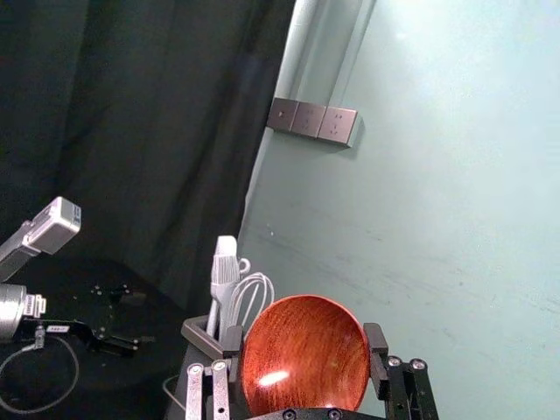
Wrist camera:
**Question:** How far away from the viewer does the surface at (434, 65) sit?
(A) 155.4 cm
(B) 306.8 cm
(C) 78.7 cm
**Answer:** C

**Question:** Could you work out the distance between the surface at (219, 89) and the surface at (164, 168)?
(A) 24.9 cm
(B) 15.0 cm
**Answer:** A

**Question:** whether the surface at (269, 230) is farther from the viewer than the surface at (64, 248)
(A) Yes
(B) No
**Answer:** A

